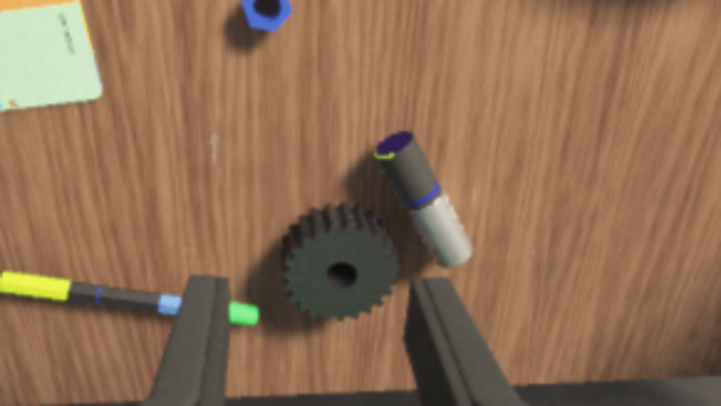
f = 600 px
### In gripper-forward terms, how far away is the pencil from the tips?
8 centimetres

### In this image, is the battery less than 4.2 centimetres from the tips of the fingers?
No

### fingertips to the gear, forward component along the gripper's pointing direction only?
8 centimetres

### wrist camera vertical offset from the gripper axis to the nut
4 centimetres up

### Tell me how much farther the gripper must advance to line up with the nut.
8 centimetres

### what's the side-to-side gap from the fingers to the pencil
8 centimetres left

